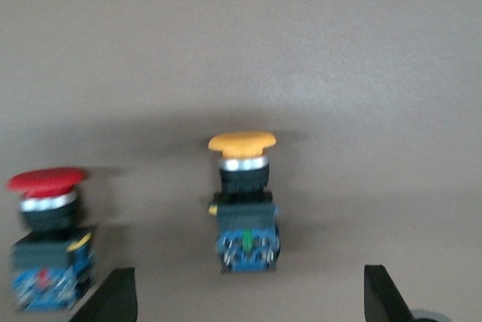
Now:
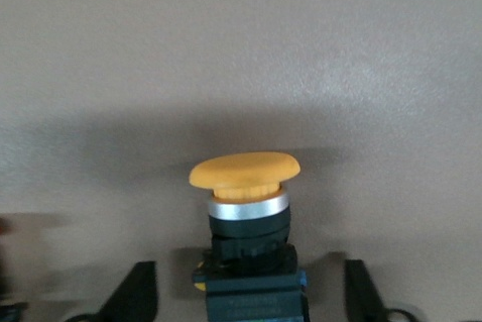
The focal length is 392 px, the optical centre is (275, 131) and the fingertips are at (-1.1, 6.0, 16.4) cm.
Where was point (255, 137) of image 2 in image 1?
[248, 122]
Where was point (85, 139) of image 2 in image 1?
[137, 121]
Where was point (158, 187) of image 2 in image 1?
[186, 152]
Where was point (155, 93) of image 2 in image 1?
[184, 91]
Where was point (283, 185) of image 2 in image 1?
[265, 150]
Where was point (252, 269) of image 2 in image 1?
[244, 199]
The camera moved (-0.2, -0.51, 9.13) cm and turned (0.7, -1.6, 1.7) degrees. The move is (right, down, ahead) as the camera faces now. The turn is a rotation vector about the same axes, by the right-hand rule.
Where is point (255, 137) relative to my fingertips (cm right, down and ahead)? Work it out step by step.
Match in image 1: (248, 122)
Lens distortion: small
With the camera's turn undone = (248, 122) rotated by (-0.7, 1.6, -1.7) degrees = (259, 127)
Parallax in y = 127 - 137 = -10 px
Pixels from centre = 127 - 131 = -4 px
Depth = (focal length · move down - pixels from centre · move ahead) / parallax = (392 · (-0.51) - (-4) · 9.13) / (-10) = (-199.92 - (-36.52)) / (-10) = -163.4 / (-10) = 16.3 cm
Right of the camera = (x - centre x) · depth / focal length = (255 - 275) · 16.3 / 392 = -0.8 cm
Down from the camera = (y - centre y) · depth / focal length = (137 - 131) · 16.3 / 392 = 0.2 cm
From the fingertips = (right, down, depth) - fingertips = (-0.8, 0.2, 16.3) - (-1.1, 6.0, 16.4) = (0.3, -5.8, -0.1) cm
Is that point where the fingertips would close? no
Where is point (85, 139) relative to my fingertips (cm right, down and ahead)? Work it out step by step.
Match in image 1: (137, 121)
Lens distortion: small
With the camera's turn undone = (137, 121) rotated by (-0.7, 1.6, -1.7) degrees = (149, 130)
Parallax in x = 149 - 85 = 64 px
Pixels from centre = 149 - 275 = -126 px
Depth = (focal length · move right - pixels from centre · move ahead) / parallax = (392 · (-0.2) - (-126) · 9.13) / 64 = (-78.4 - (-1150.38)) / 64 = 1071.98 / 64 = 16.7 cm
Right of the camera = (x - centre x) · depth / focal length = (85 - 275) · 16.7 / 392 = -8.1 cm
Down from the camera = (y - centre y) · depth / focal length = (139 - 131) · 16.7 / 392 = 0.3 cm
From the fingertips = (right, down, depth) - fingertips = (-8.1, 0.3, 16.7) - (-1.1, 6.0, 16.4) = (-7.0, -5.7, 0.3) cm
Is that point where the fingertips would close? no
